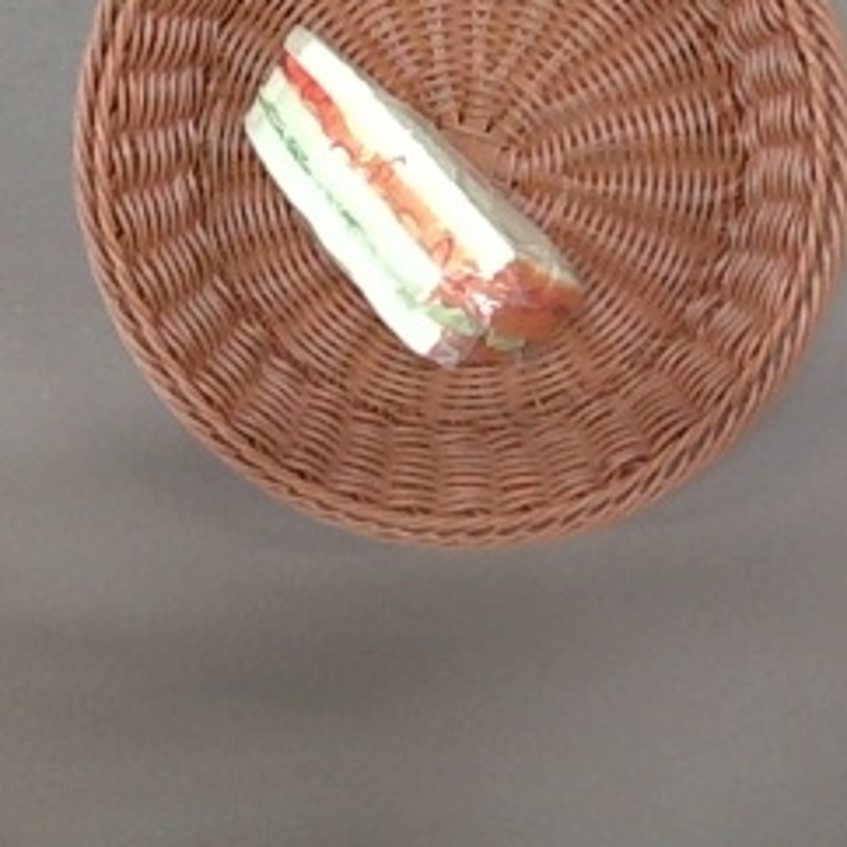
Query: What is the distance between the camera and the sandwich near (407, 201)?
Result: 0.465 meters.
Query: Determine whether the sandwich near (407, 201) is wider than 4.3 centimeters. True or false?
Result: True.
